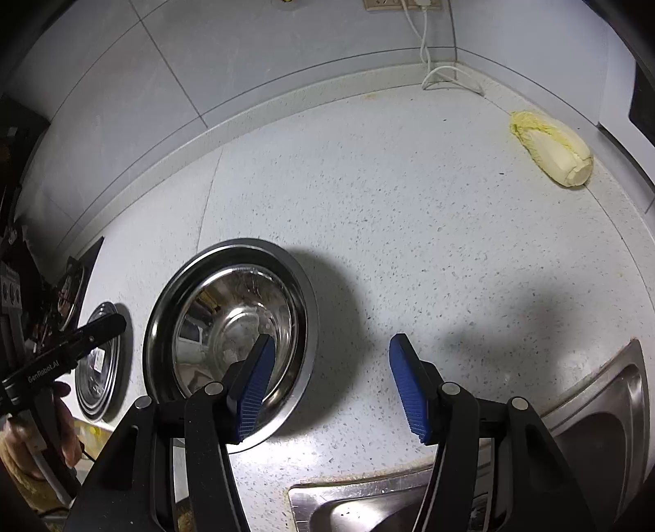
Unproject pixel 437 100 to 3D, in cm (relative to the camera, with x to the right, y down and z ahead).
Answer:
(19.2, -31.4, 33.9)

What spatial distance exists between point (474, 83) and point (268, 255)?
0.516 meters

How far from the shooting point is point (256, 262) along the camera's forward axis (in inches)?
8.01

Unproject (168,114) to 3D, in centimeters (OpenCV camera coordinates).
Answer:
(-33.8, -33.7, 36.5)

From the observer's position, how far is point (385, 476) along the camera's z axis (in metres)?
0.131

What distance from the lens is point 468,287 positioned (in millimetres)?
181

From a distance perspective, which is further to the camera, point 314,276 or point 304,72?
point 304,72

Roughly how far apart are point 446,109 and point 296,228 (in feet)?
1.071

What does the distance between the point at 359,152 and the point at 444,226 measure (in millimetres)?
160

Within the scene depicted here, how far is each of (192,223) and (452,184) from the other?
1.167 ft

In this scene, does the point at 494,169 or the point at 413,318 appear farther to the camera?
the point at 494,169

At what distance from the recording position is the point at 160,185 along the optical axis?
474 millimetres

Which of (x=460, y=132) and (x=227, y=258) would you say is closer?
(x=227, y=258)

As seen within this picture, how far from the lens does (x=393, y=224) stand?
0.759 feet

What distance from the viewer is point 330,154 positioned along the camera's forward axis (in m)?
0.318

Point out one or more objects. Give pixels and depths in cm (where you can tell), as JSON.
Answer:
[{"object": "speckled countertop", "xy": [409, 212], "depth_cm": 23.3}, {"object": "sink", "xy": [594, 418]}, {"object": "desk", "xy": [409, 245], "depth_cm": 21.5}]

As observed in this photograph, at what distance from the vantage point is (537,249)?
175 millimetres

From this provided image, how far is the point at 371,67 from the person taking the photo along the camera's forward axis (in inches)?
14.51
